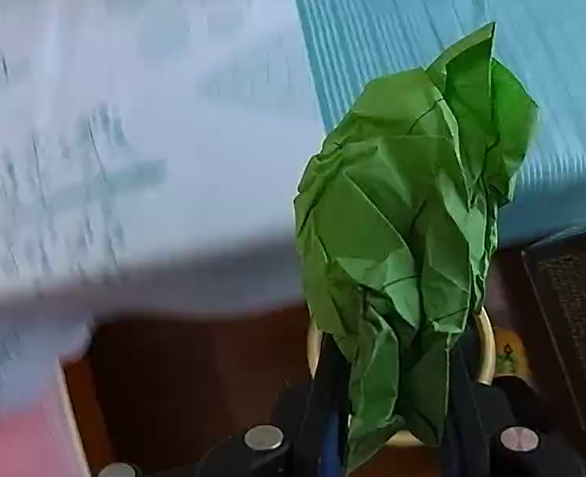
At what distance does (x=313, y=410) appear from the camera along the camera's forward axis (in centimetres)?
8.3

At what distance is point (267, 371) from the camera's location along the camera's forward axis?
32.72 inches

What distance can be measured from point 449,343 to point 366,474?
0.799 meters

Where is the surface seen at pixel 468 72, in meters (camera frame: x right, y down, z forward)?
(0.038, -0.037, 0.099)

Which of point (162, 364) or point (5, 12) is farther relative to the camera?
point (162, 364)

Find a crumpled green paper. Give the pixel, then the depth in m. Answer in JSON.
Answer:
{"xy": [415, 229], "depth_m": 0.092}

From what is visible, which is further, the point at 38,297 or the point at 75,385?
the point at 75,385

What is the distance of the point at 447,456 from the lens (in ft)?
0.234

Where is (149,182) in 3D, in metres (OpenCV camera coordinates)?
(-0.065, -0.024, 0.208)

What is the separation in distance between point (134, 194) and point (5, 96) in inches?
4.20

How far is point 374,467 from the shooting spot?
780mm

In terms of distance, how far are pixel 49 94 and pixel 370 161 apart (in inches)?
7.95

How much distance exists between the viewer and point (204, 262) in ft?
0.689

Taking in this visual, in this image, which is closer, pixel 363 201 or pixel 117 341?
pixel 363 201

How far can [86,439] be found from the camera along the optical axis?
0.580 m

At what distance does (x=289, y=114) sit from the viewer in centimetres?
21.6

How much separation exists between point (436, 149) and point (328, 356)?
4.7 cm

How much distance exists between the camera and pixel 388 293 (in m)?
0.086
